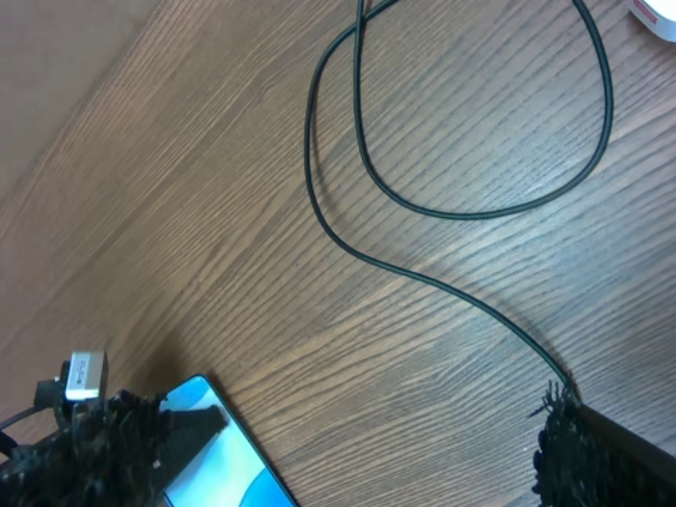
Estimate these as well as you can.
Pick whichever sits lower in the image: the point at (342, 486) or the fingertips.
the point at (342, 486)
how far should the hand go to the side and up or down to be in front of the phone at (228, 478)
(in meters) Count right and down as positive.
[-0.113, 0.278]
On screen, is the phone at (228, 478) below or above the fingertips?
below
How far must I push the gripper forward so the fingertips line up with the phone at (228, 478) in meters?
0.210
